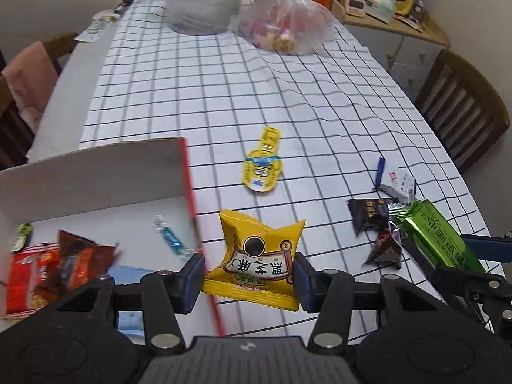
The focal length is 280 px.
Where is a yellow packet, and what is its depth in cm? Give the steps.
Pixel: (255, 271)
Endpoints: (250, 301), (260, 222)
Span in pixels = √((260 - 250)² + (301 - 222)²) = 80 px
Actual span ≈ 4.1 cm
Distance = focal length · actual span / span in pixels = 280 · 4.1 / 80 = 14.3 cm
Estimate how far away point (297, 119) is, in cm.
44.9
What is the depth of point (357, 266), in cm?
32.0
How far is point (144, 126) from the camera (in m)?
0.414
